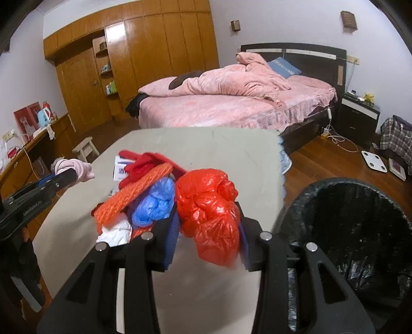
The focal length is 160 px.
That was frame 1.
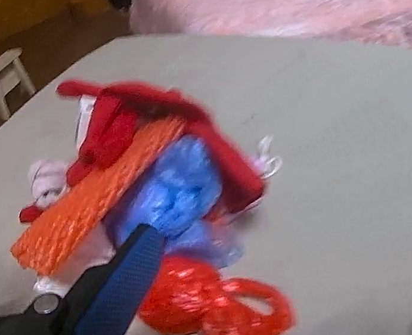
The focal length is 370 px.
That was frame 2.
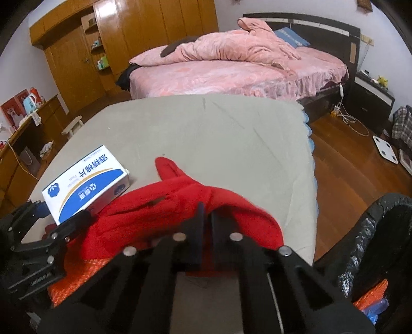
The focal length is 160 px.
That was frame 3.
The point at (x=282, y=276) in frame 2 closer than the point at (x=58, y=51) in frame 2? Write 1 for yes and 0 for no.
1
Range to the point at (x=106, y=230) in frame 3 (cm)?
That's 11.6 centimeters.
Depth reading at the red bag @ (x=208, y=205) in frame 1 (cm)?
Depth: 9.5 centimeters.
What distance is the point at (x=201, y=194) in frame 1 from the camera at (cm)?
10.3 centimeters from the camera.
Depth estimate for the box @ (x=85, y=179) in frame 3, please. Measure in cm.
Maybe 13.5 centimeters.
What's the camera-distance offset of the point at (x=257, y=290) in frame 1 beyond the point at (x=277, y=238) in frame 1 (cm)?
Around 7.0 centimeters, I think.
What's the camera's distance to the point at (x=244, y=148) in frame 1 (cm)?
It's 38.8 centimeters away.
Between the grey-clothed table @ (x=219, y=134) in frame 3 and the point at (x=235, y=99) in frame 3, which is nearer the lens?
Closer: the grey-clothed table @ (x=219, y=134) in frame 3
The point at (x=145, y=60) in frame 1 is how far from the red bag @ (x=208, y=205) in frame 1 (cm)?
Around 332.3 centimeters, point to point.
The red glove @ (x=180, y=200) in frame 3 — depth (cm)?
The depth is 13.4 centimeters.
